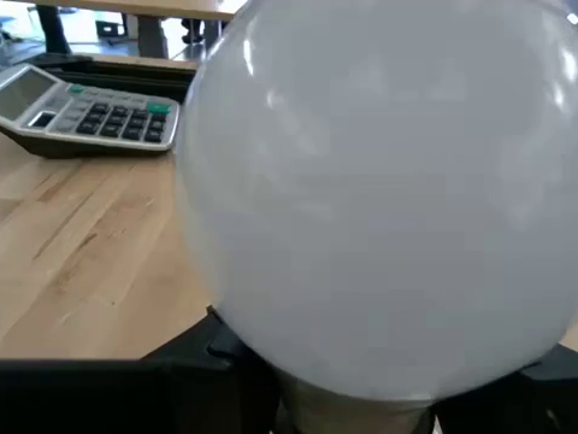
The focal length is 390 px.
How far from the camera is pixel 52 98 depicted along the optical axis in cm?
27.8

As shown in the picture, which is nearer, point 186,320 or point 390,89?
point 390,89

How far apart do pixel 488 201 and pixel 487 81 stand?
0.58 inches

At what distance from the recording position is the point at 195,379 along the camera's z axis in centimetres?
4.3

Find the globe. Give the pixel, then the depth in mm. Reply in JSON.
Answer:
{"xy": [407, 199], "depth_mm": 47}

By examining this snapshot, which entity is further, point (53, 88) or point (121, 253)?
point (53, 88)

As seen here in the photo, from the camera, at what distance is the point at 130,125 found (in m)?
0.262

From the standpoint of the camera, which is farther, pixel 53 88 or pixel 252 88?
pixel 53 88

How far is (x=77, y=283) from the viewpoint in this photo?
6.79 inches

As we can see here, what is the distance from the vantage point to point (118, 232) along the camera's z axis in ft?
0.645

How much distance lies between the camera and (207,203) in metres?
0.058

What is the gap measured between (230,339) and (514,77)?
2.25 inches

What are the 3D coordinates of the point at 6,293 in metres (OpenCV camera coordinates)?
(-0.113, 0.031, 0.162)

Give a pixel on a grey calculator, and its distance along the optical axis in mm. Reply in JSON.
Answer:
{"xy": [76, 111], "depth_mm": 267}

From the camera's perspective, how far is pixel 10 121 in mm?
246

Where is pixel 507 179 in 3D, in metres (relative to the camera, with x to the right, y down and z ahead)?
(0.027, -0.005, 0.046)

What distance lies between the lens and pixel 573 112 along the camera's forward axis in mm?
45

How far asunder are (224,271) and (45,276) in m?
0.144
